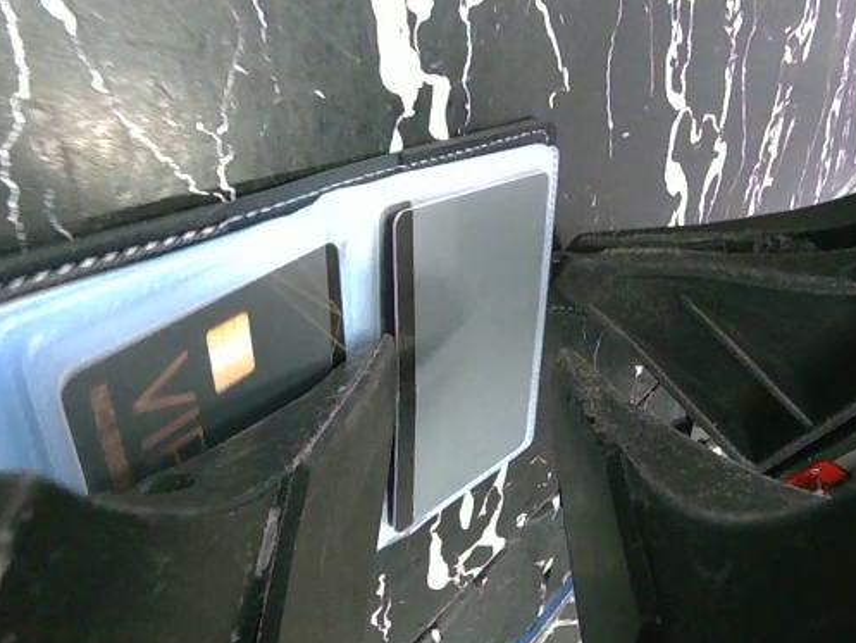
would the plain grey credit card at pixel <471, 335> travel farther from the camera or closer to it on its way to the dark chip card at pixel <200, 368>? Closer
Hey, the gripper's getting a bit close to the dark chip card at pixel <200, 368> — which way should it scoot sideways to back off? Right
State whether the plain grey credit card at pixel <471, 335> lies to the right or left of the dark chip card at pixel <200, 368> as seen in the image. Right
